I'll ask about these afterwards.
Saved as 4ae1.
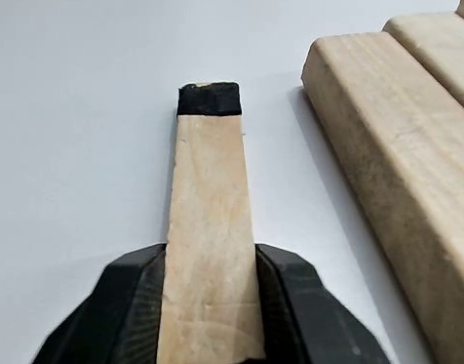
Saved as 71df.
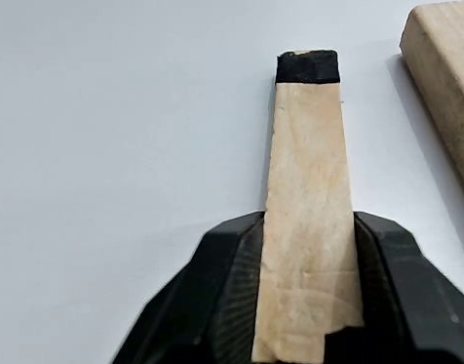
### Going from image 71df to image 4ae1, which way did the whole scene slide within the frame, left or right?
left

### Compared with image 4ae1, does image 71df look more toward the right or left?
left

